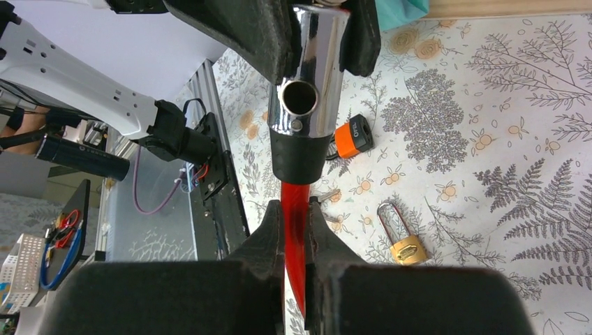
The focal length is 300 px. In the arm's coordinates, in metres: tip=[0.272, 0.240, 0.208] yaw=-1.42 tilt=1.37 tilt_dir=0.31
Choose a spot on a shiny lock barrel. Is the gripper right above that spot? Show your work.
Shiny lock barrel: at (305, 98)
Going straight down, the gripper lands at: (430, 258)
Gap right in the picture: about 0.045 m, ignoring height (the point only appears left of the landing spot because of the viewpoint)
Gap up in the picture: about 0.013 m
Picture right, in the arm's axes = (cos(yaw), sin(yaw)) = (cos(-1.42), sin(-1.42)) = (0.150, -0.989)
Picture up, in the arm's axes = (-sin(yaw), cos(yaw)) = (0.989, 0.150)
Move = gap right * picture right + gap up * picture up = 0.045 * (0.150, -0.989) + 0.013 * (0.989, 0.150) = (0.020, -0.043) m
Target = tip + move = (0.272, 0.240) + (0.020, -0.043) = (0.292, 0.197) m
Distance to move = sqrt(0.020^2 + (-0.043)^2) = 0.047 m
Lined up (within 0.02 m)? 0.047 >= 0.02, so no
